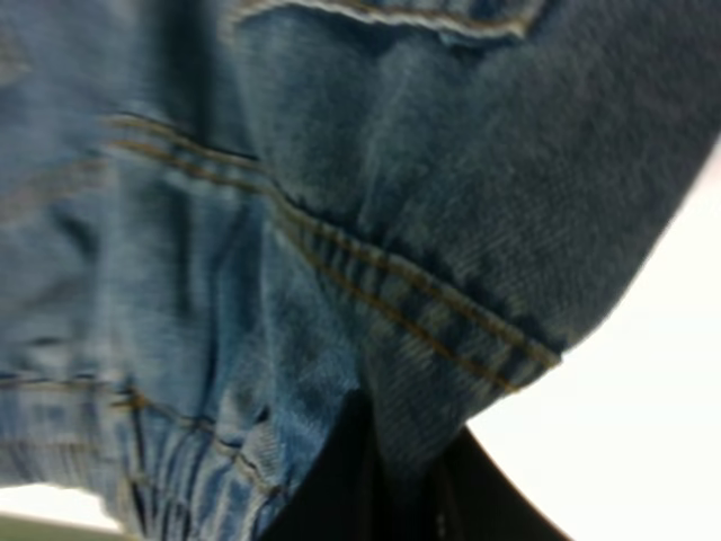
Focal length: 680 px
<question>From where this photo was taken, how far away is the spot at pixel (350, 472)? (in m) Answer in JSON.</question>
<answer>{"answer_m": 0.093}</answer>
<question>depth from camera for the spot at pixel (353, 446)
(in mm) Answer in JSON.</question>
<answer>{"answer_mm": 99}</answer>
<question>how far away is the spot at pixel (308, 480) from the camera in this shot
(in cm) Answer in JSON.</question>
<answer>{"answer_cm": 9.2}</answer>
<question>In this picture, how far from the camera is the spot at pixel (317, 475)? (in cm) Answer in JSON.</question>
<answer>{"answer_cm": 9.3}</answer>
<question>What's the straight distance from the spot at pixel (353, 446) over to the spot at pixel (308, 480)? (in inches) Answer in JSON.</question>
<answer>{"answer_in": 0.4}</answer>
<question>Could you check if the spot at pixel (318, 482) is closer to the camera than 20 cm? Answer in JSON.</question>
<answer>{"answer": true}</answer>
